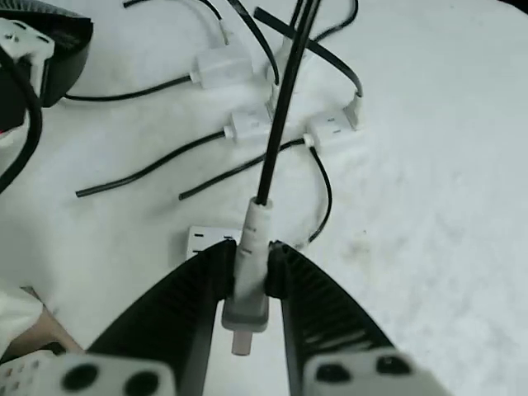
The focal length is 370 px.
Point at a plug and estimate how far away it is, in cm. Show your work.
Position in the image: (246, 309)
Edge pixels: (239, 355), (261, 205)
Apparent size = sqrt((261 - 239)^2 + (355 - 205)^2) = 152 px
True size ≈ 5.5 cm
Distance from the camera = focal length * true size / apparent size = 370 * 5.5 / 152 = 13.4 cm
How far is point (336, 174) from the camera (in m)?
0.316
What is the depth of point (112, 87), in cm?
36.0
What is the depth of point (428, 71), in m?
0.358
